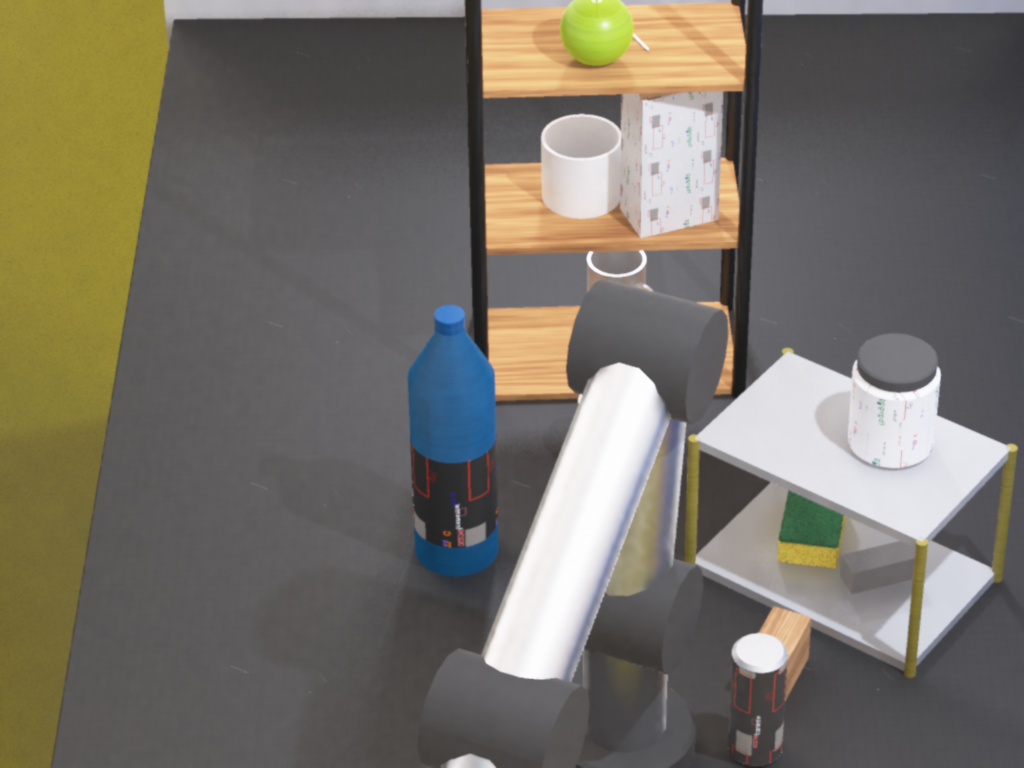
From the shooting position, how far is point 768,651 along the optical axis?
298.9cm

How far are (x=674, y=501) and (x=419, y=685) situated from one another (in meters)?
0.414

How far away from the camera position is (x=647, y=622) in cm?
289.5

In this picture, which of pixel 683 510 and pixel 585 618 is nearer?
pixel 585 618

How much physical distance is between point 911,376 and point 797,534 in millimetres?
266

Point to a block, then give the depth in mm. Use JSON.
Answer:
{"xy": [877, 566], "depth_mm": 3219}

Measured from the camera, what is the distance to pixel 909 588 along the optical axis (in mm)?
3235

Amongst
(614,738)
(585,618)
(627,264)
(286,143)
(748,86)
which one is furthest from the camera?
(286,143)

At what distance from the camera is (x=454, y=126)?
3919mm

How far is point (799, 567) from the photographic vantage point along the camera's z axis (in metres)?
3.262

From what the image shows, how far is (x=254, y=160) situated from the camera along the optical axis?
3.867 meters

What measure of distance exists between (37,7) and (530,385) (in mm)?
2158

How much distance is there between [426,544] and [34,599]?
1120 mm

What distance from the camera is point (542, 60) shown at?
129.23 inches

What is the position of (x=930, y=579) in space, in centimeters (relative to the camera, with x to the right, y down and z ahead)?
(43.2, 20.2, 324.5)

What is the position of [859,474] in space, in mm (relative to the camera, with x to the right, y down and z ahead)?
(345, 90, 3121)

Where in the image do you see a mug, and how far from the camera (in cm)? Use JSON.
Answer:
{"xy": [581, 166], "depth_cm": 336.4}

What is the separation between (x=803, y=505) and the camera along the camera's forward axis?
328.5 cm

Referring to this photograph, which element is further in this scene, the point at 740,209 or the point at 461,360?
the point at 740,209
